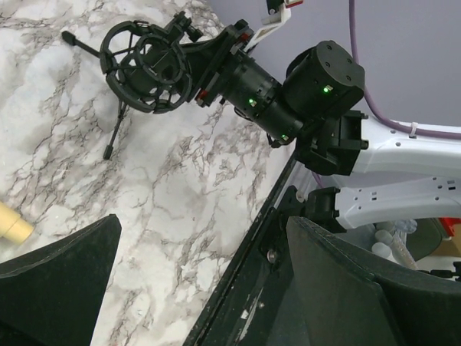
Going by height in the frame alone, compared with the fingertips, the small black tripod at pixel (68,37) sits higher.
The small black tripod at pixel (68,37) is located 44 centimetres from the end effector's fingertips.
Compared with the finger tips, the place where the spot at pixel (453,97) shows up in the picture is higher.
